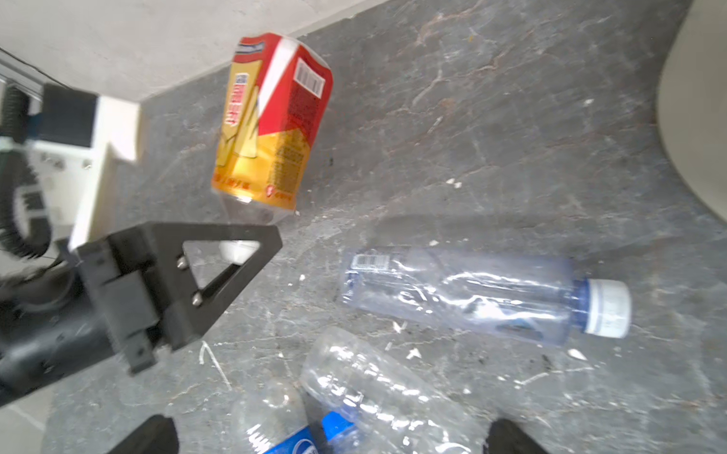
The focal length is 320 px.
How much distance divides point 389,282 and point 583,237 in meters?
0.14

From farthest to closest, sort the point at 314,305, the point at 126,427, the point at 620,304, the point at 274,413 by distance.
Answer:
the point at 126,427, the point at 314,305, the point at 274,413, the point at 620,304

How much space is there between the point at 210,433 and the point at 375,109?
376 mm

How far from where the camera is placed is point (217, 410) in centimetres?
33.4

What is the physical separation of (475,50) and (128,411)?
0.57 meters

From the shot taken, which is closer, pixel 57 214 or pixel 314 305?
pixel 57 214

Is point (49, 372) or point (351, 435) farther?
point (351, 435)

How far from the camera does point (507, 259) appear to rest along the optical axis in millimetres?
216

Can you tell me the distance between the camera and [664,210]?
0.24 meters

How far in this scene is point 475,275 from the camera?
0.724ft

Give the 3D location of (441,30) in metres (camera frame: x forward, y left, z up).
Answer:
(0.342, -0.074, 0.181)

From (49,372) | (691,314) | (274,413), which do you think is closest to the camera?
(49,372)

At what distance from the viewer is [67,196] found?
157 millimetres

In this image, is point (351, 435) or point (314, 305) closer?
point (351, 435)

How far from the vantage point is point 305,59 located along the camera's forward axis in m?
0.19

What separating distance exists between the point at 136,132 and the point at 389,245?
211 mm

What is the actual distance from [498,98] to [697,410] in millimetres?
240

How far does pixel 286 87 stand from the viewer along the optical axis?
0.19 metres

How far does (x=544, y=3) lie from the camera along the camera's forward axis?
307 mm

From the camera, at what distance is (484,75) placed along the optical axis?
0.31m

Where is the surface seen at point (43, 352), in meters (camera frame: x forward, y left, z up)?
(0.142, 0.160, -0.059)

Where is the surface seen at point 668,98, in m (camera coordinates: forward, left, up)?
(0.235, -0.194, 0.076)

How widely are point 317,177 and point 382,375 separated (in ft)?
0.68
